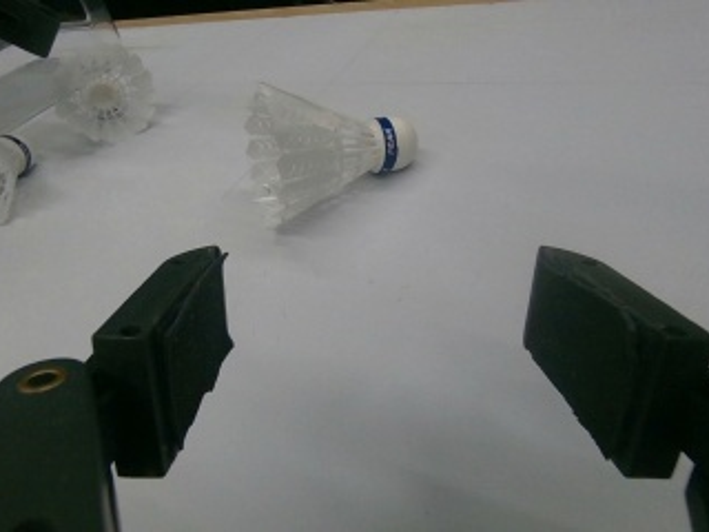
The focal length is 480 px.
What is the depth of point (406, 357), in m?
0.158
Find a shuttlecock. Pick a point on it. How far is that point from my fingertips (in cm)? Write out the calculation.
Where the fingertips would meet: at (376, 294), depth ≈ 11.2 cm
Shuttlecock: at (105, 80), depth ≈ 31.7 cm
Forward = object depth - fingertip depth = 31.7 - 11.2 = 20.5 cm
Right of the fingertips ≈ -16.3 cm
Down from the fingertips ≈ -12.9 cm
Straight-line distance = √(forward² + right² + down²) = √(20.5² + (-16.3)² + (-12.9)²) = 29.2 cm
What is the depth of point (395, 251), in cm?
19.6
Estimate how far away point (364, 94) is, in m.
0.310
